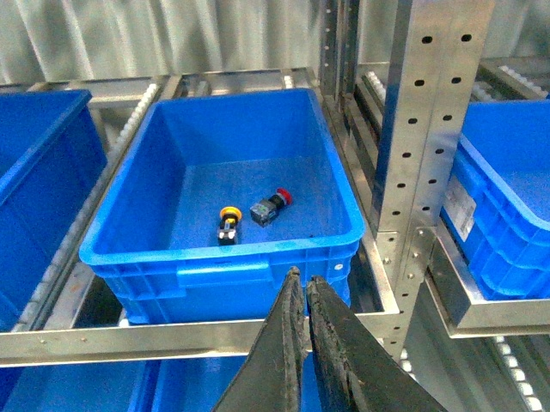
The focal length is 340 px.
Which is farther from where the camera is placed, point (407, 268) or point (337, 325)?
point (407, 268)

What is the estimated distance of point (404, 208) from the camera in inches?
20.57

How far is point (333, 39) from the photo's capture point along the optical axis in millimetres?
1012

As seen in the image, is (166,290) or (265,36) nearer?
(166,290)

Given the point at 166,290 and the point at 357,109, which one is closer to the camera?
the point at 166,290

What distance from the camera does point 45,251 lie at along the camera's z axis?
0.57 metres

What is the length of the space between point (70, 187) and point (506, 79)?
118.8 centimetres

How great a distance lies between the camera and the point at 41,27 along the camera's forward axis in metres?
1.04

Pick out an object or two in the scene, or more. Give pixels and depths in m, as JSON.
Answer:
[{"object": "box", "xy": [223, 254], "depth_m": 0.367}, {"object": "perforated steel post", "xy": [425, 129], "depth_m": 0.446}, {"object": "yellow button", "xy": [228, 221], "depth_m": 0.606}, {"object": "red button", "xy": [271, 206], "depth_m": 0.638}]

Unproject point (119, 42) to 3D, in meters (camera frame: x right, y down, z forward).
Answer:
(-0.491, -0.531, 1.070)

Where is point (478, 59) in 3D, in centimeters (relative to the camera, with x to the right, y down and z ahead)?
(23.7, -17.7, 39.6)

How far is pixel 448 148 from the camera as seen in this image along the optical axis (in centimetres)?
46.8

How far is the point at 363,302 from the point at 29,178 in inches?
21.43

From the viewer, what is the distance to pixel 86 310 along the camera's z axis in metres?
0.49

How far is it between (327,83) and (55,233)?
848 mm

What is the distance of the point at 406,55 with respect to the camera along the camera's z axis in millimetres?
385

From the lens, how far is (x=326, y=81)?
1.07 metres

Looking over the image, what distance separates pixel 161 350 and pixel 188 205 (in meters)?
0.29
